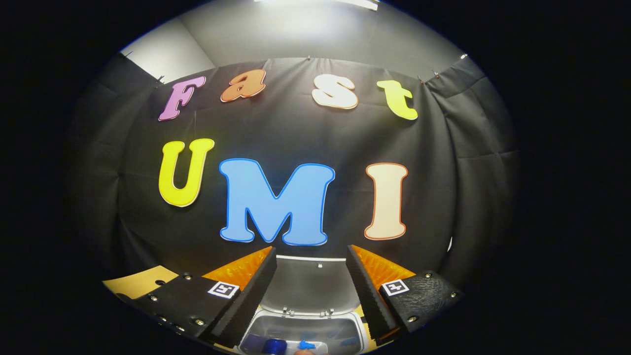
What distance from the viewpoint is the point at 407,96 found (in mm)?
525

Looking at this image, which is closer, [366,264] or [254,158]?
[366,264]

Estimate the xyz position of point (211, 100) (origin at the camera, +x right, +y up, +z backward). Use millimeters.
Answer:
(-402, 375, -465)

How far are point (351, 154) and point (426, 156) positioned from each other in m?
0.335

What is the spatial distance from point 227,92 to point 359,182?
63.9cm

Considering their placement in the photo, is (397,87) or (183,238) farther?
(397,87)

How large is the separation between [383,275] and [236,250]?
0.467m

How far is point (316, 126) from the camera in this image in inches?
18.98

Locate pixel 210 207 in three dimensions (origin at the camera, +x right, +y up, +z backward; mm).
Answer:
(-313, -92, -421)

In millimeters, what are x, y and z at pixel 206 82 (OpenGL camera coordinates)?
(-495, 541, -473)

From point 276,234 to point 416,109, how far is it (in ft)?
2.632

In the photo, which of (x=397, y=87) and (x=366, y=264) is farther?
(x=397, y=87)

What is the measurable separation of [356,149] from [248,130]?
35.5cm

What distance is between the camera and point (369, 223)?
0.451 metres

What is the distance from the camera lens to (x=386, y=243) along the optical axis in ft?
1.463

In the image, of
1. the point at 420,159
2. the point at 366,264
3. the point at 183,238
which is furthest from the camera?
the point at 420,159

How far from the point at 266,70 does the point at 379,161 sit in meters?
0.637

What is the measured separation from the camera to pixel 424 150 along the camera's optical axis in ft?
1.621

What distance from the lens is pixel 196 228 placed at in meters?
0.407

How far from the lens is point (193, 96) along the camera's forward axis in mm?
456

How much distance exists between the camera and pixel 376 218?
1.485 feet

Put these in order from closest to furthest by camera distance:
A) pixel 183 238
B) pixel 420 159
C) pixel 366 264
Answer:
pixel 366 264
pixel 183 238
pixel 420 159

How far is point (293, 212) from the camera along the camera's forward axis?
0.437 metres
